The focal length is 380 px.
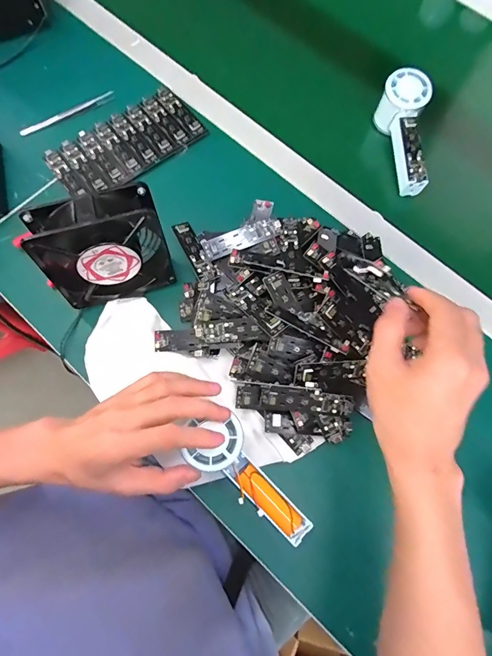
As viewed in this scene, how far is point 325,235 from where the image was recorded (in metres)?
0.452

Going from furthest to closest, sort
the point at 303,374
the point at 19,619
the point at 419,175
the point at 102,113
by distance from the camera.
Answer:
the point at 102,113 → the point at 419,175 → the point at 303,374 → the point at 19,619

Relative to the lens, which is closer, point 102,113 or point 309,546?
point 309,546

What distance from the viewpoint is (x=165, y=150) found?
19.66 inches

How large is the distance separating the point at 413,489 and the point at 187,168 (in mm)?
441

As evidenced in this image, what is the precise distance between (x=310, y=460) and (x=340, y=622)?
14.4cm

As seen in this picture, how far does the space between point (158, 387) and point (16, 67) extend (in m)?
0.539

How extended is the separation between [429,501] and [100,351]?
1.111 feet

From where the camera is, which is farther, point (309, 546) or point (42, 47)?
point (42, 47)

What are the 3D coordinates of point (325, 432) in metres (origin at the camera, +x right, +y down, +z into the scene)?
(0.082, 0.108, 0.392)

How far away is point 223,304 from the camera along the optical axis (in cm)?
41.9

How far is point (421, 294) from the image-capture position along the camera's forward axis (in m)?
0.311

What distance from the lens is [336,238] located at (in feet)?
1.497

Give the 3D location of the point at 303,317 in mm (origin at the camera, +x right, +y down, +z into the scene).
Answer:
(59, -11, 397)

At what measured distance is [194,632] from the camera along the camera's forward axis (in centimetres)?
33.5

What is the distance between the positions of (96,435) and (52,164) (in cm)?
37.5

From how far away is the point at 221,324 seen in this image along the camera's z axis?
0.405 m

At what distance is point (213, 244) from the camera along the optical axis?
1.442ft

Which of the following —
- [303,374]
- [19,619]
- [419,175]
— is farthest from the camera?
[419,175]

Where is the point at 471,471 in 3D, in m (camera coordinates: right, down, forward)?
(0.282, 0.180, 0.478)

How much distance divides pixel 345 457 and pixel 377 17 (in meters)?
0.931

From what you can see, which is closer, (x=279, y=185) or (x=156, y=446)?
(x=156, y=446)

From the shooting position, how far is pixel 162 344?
40.9 cm
